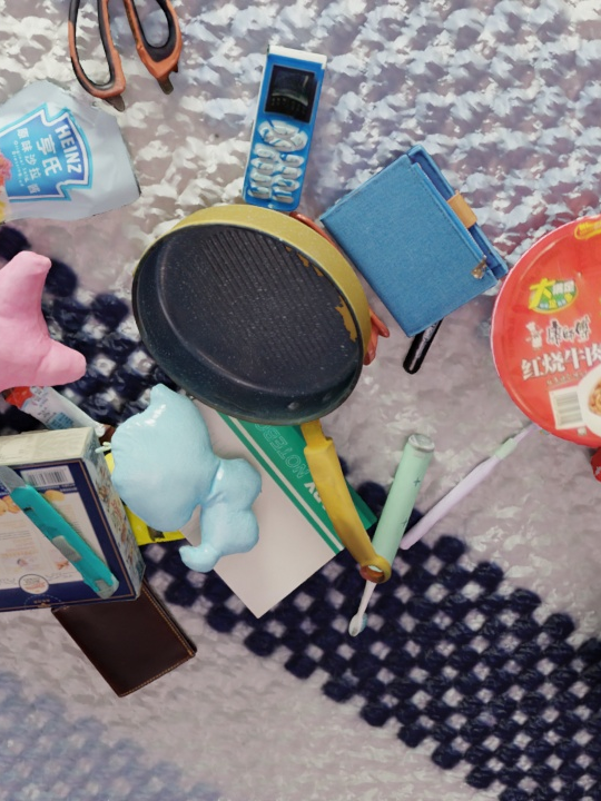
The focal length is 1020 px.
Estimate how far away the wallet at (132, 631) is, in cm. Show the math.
Edge pixels: (67, 606), (132, 693)
Real size ≈ 10.8 cm
Apparent size = √((132 - 67)² + (693 - 606)²) = 109 px
Depth = focal length · real size / apparent size = 1020 · 10.8 / 109 = 101.1 cm
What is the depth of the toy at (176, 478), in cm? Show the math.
Edge pixels: (126, 420), (249, 551)
Real size ≈ 15.6 cm
Apparent size = √((249 - 126)² + (551 - 420)²) = 180 px
Depth = focal length · real size / apparent size = 1020 · 15.6 / 180 = 88.4 cm
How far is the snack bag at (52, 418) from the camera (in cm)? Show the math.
Edge pixels: (11, 388), (109, 449)
Real size ≈ 10.2 cm
Apparent size = √((109 - 11)² + (449 - 388)²) = 115 px
Depth = focal length · real size / apparent size = 1020 · 10.2 / 115 = 90.5 cm
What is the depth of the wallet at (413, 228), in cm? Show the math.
Edge pixels: (367, 179), (464, 305)
Real size ≈ 13.2 cm
Apparent size = √((464 - 367)² + (305 - 179)²) = 159 px
Depth = focal length · real size / apparent size = 1020 · 13.2 / 159 = 84.7 cm
